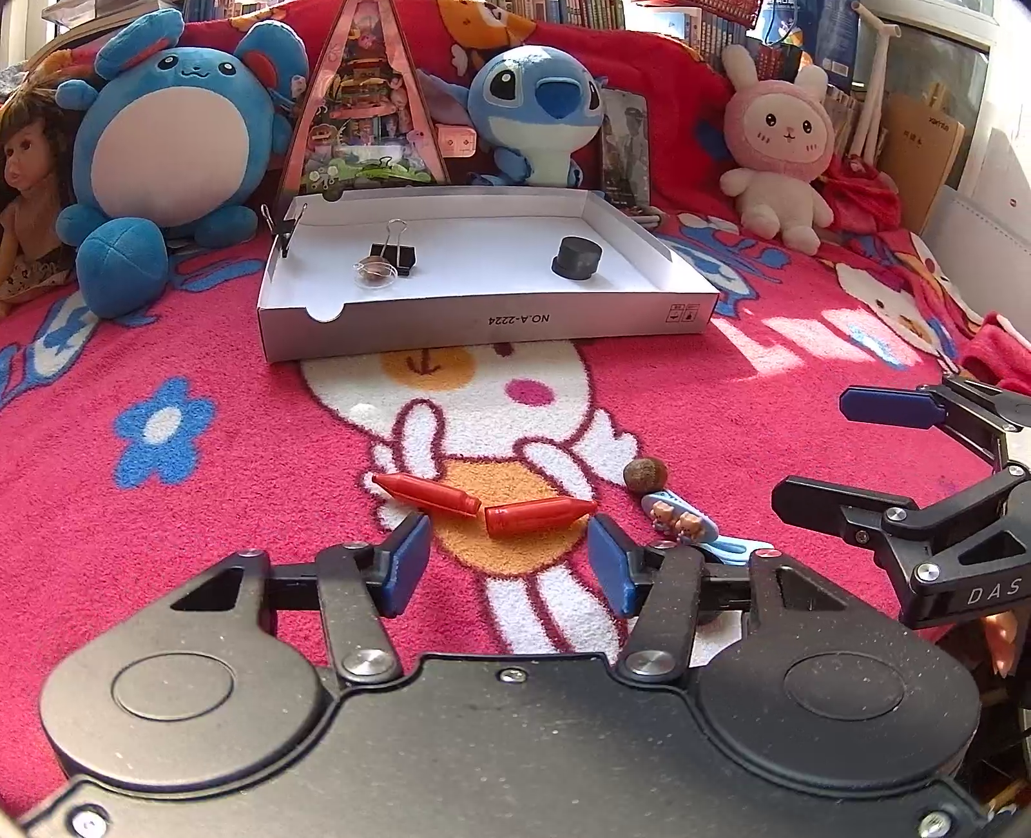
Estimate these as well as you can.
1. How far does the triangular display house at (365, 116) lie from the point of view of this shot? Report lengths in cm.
37.8 cm.
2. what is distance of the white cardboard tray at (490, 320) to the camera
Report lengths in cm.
27.2 cm.
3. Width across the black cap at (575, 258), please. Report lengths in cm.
3.3 cm.
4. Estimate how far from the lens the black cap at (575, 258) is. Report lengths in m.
0.357 m.
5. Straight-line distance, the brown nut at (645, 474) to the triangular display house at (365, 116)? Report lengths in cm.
39.9 cm.
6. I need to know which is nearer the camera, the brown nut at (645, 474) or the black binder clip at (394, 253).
The brown nut.
